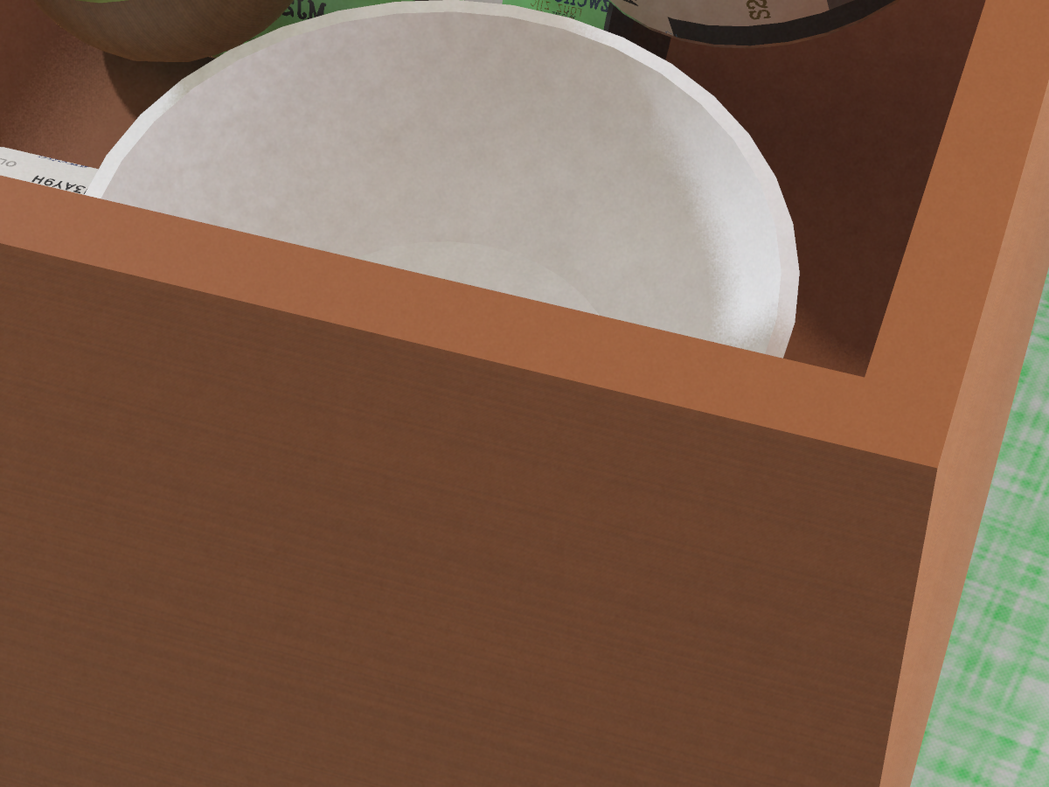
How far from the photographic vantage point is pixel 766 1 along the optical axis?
0.483 metres

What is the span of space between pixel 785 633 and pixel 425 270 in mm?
166

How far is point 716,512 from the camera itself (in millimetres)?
300

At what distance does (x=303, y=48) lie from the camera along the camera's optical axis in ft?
1.487

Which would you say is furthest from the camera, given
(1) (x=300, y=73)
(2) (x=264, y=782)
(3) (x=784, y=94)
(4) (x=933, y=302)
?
(3) (x=784, y=94)

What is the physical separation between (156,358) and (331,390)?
2.3 centimetres

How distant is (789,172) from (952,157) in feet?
0.792

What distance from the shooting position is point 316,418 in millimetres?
311

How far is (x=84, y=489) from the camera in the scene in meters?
0.339

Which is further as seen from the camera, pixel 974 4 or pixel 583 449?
pixel 974 4

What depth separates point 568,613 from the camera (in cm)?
32.4

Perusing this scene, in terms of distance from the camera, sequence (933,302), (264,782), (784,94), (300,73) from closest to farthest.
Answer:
(933,302) < (264,782) < (300,73) < (784,94)

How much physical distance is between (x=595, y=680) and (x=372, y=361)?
6.0cm

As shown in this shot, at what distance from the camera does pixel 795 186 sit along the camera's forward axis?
21.76 inches

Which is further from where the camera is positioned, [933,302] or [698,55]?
[698,55]

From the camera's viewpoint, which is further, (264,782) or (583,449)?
(264,782)

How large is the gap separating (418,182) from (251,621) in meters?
0.138

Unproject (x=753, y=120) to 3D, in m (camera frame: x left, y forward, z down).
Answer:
(-0.051, 0.567, -0.061)

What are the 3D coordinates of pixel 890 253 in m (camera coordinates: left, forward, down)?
(-0.078, 0.539, -0.030)

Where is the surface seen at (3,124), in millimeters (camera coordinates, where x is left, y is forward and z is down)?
(116, 567, -60)

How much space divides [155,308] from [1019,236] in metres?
0.123

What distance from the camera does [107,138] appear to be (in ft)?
1.850

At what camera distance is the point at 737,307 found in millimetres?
433
